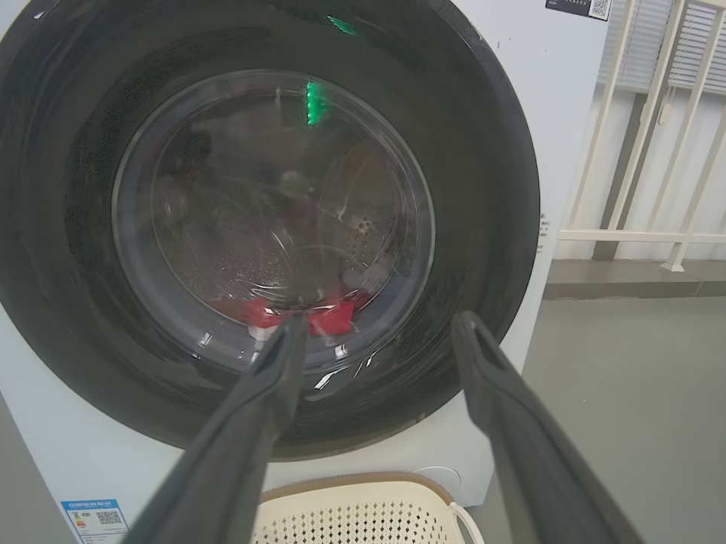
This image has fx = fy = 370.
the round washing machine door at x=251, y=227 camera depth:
43 cm.
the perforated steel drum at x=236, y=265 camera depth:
45 cm.
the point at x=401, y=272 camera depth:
44 cm.
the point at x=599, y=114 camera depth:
130 cm.
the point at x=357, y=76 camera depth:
31 cm.
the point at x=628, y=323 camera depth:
125 cm.
